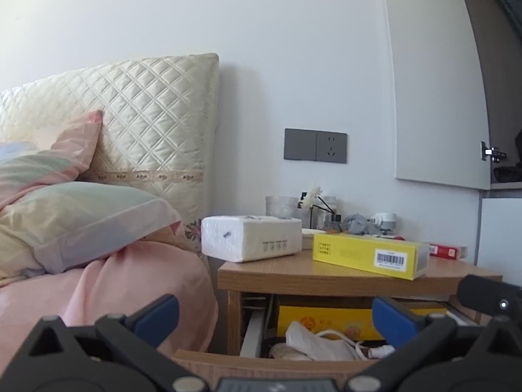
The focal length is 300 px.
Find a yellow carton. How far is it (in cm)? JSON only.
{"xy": [370, 255], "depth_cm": 36.4}
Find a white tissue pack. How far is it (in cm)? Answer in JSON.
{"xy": [251, 237], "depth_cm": 38.6}
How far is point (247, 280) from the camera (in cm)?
34.2
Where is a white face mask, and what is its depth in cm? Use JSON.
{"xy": [314, 344], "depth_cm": 34.7}
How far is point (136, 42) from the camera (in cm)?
72.5
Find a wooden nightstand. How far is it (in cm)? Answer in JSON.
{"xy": [322, 277], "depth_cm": 34.1}
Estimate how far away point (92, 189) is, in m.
0.383
